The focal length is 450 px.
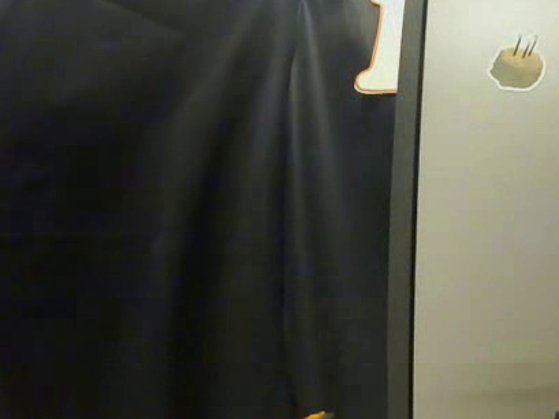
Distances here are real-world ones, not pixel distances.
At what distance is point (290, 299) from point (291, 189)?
259mm

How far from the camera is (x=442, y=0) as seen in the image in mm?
274

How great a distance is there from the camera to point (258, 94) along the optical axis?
87.8cm

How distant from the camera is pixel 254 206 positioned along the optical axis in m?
0.856

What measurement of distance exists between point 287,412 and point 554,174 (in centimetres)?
81.8

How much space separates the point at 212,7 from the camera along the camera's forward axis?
2.469 ft

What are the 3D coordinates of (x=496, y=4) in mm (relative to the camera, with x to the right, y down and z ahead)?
(140, -172, 254)

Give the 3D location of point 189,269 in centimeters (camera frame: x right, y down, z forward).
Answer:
(-15.4, 10.7, 71.3)

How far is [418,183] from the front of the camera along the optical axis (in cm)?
27.4

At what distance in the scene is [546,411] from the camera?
0.731ft

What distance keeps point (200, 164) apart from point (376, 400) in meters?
0.616

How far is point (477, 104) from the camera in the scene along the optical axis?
25.8 centimetres

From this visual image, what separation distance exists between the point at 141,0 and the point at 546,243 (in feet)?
2.272

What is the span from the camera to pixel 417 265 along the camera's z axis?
271 mm

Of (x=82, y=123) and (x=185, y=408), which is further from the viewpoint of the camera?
(x=185, y=408)

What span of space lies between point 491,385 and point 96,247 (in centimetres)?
52.0

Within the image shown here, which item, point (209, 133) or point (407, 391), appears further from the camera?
point (209, 133)

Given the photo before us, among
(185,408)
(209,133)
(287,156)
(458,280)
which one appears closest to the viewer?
(458,280)

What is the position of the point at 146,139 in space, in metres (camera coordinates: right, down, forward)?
(-0.212, -0.118, 0.653)

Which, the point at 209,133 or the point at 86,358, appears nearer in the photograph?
the point at 86,358

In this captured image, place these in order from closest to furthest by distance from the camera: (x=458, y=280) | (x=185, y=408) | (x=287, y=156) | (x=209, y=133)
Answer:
(x=458, y=280)
(x=185, y=408)
(x=209, y=133)
(x=287, y=156)

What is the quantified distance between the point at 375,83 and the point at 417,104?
0.609 metres

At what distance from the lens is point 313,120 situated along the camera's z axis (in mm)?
907
